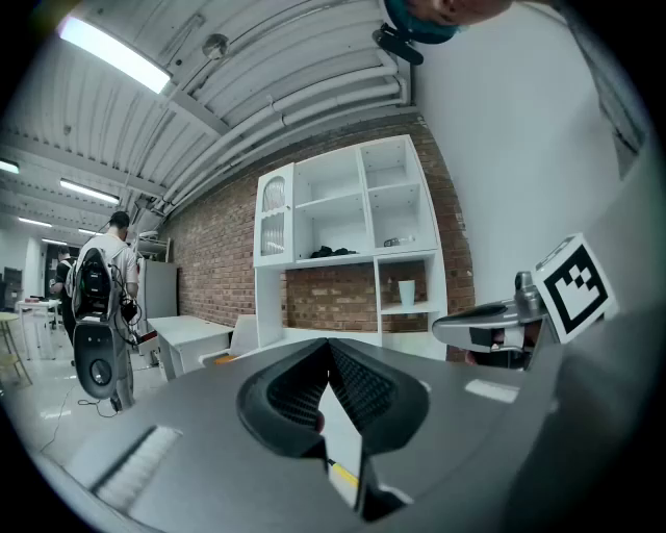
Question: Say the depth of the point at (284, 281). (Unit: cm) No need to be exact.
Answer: Depth: 123 cm.

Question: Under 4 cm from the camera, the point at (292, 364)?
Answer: Nope

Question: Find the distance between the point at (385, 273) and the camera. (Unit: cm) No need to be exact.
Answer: About 98 cm from the camera.

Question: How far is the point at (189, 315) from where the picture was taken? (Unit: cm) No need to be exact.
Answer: Around 169 cm.

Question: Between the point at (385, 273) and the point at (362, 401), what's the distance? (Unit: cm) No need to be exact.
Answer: Around 97 cm, point to point.

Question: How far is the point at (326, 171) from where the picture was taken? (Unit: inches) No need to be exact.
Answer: 39 in or so.

